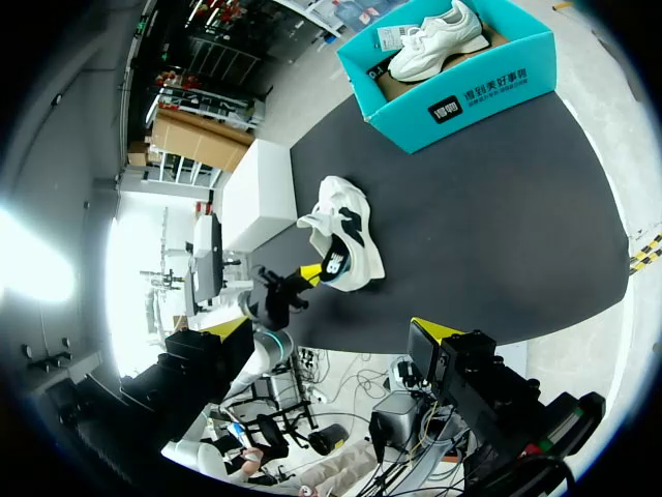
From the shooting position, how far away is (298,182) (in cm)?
71.3

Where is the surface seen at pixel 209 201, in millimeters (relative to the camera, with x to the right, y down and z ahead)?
(-2884, -1008, 4499)

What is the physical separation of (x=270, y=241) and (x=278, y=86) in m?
3.177

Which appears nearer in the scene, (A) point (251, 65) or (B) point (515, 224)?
(B) point (515, 224)

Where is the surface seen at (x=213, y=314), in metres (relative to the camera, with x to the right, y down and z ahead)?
(-0.308, 0.181, 0.487)

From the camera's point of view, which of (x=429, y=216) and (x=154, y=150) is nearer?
(x=429, y=216)

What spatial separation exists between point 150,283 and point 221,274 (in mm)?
626

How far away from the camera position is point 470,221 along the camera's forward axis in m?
0.334

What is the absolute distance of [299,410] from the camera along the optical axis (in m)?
1.796

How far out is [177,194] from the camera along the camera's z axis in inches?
154.19

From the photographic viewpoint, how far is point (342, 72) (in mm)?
1714

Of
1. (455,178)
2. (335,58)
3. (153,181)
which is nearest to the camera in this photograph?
(455,178)

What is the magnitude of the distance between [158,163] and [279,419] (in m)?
5.294

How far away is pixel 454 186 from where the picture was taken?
356mm

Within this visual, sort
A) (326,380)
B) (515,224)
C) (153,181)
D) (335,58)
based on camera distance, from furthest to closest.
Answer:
(153,181)
(335,58)
(326,380)
(515,224)

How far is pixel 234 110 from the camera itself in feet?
9.072

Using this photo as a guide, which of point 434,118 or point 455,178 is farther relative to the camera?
point 455,178

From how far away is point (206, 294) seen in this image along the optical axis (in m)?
1.709

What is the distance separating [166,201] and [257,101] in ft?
9.459

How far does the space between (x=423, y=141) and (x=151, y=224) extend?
4.958 m

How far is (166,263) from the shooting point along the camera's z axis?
10.414ft

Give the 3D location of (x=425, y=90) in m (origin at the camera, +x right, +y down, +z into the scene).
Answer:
(0.140, -0.231, 0.247)

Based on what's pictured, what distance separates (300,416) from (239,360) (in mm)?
2446
